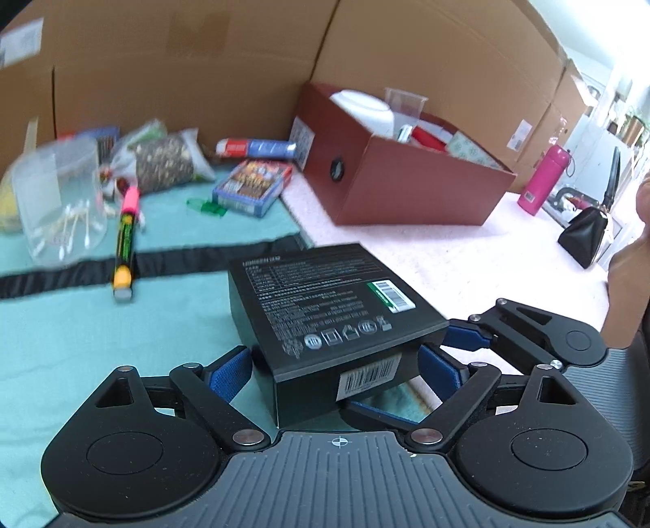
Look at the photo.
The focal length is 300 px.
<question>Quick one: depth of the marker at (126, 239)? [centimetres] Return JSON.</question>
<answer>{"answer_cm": 20.5}</answer>
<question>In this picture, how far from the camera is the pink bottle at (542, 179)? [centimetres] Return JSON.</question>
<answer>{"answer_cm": 60.1}</answer>
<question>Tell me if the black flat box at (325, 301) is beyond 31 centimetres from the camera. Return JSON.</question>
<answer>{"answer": false}</answer>
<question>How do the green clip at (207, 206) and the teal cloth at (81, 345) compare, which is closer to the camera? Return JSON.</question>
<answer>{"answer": "teal cloth"}</answer>
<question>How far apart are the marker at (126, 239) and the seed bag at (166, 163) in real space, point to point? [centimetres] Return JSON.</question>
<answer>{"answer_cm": 11.2}</answer>
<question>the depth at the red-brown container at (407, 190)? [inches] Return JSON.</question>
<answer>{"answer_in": 12.5}</answer>
